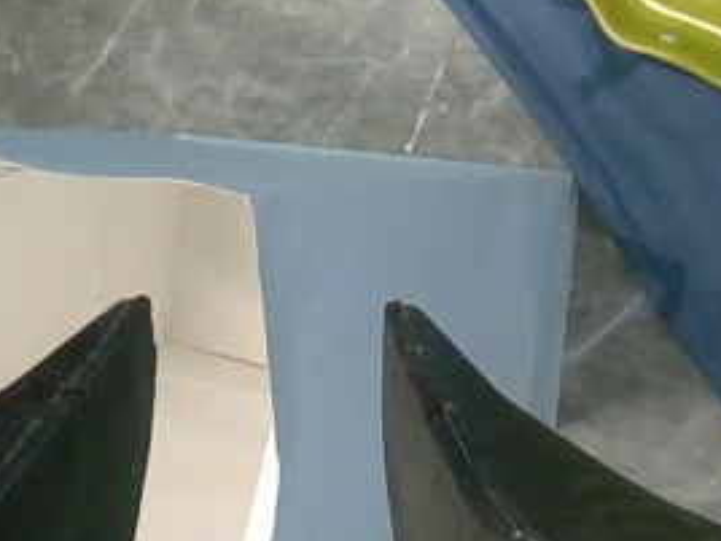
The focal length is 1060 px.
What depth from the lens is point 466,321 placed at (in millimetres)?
326

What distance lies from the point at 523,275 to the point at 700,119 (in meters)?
0.111

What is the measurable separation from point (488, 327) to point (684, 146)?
0.140m

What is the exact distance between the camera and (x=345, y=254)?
0.809ft

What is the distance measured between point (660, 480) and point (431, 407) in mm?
371

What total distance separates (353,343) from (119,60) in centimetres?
35.3

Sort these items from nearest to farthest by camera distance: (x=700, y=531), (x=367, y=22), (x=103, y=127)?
(x=700, y=531), (x=367, y=22), (x=103, y=127)

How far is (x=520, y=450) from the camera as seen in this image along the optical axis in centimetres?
9.4

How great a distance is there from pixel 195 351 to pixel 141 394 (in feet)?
1.337

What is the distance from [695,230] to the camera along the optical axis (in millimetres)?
431

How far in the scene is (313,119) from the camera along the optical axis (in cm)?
50.7

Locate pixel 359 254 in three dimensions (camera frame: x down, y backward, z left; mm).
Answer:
(-4, -253, 1)

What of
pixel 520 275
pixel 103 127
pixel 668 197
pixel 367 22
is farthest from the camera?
pixel 103 127

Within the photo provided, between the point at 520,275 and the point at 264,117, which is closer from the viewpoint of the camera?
the point at 520,275

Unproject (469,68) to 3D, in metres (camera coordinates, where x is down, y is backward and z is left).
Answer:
(-0.090, -0.472, -0.048)

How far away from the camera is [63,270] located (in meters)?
0.443

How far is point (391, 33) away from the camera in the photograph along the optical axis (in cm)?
48.6

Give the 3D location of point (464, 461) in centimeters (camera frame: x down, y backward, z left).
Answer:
(1.6, -9.1, -0.9)

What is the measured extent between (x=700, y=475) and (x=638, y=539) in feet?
1.292

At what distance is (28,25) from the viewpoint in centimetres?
58.3

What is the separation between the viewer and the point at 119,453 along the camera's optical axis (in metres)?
0.127

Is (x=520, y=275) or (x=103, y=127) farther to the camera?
(x=103, y=127)
